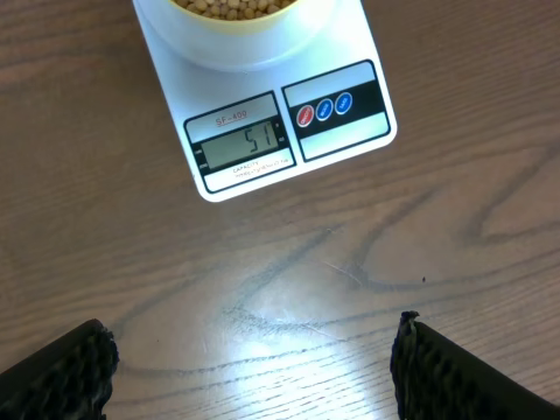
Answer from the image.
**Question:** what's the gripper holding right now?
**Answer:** nothing

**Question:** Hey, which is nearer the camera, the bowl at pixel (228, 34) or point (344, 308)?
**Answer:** bowl at pixel (228, 34)

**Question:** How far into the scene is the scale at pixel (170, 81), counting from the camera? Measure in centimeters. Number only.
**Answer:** 26

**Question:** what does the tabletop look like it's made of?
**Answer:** wood, or a wood-look finish

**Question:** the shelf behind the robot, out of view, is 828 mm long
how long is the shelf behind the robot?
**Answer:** 828 mm

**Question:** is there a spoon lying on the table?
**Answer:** no, there isn't one

